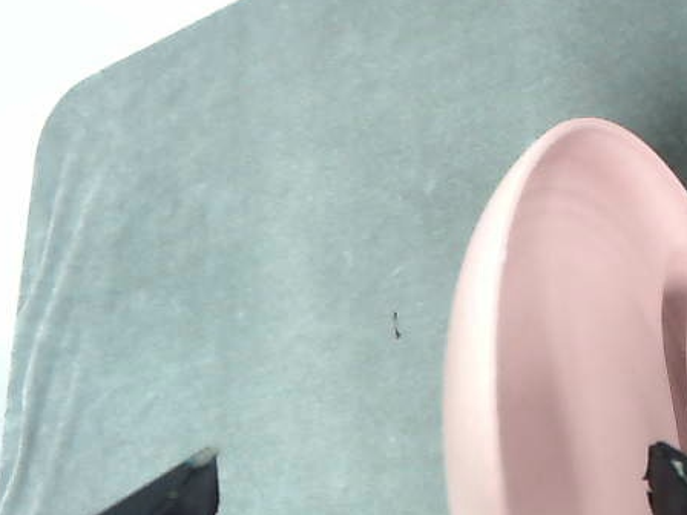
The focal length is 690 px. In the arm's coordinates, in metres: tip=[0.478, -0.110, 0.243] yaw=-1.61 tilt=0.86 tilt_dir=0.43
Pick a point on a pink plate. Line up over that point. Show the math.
Pink plate: at (588, 345)
Where the gripper would land: (520, 491)
Error right in the picture ≈ 0.003 m
Error up in the picture ≈ 0.049 m
Picture right, in the arm's axes = (cos(yaw), sin(yaw)) = (cos(-1.61), sin(-1.61)) = (-0.039, -0.999)
Picture up, in the arm's axes = (-sin(yaw), cos(yaw)) = (0.999, -0.039)
Move = error right * picture right + error up * picture up = 0.003 * (-0.039, -0.999) + 0.049 * (0.999, -0.039) = (0.049, -0.005) m
New position = tip + move = (0.478, -0.110) + (0.049, -0.005) = (0.527, -0.115) m
Distance to move = sqrt(0.049^2 + (-0.005)^2) = 0.049 m
Lined up before the move (within 0.02 m)? 0.049 >= 0.02, so no
